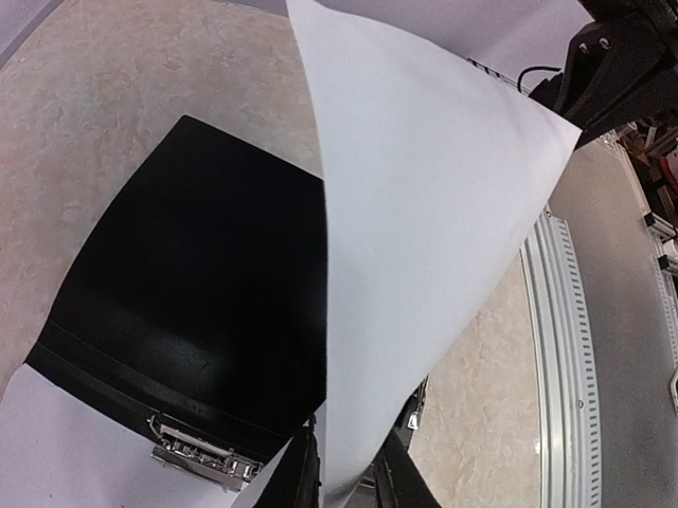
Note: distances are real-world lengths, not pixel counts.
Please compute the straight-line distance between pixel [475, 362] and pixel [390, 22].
Roughly 548 millimeters.
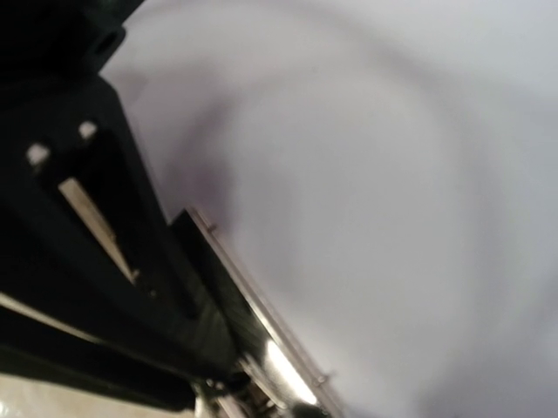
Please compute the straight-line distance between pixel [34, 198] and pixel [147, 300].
Roughly 28 millimeters.
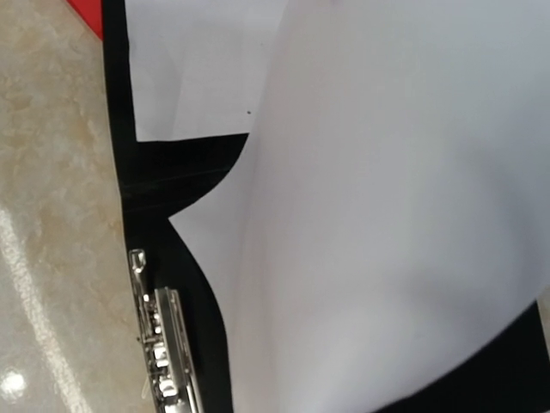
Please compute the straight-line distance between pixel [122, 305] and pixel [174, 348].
Roughly 52 millimeters.
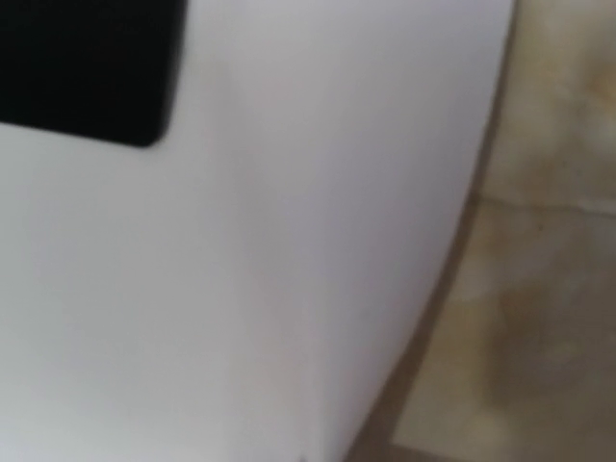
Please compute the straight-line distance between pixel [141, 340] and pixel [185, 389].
Roughly 16 millimeters.
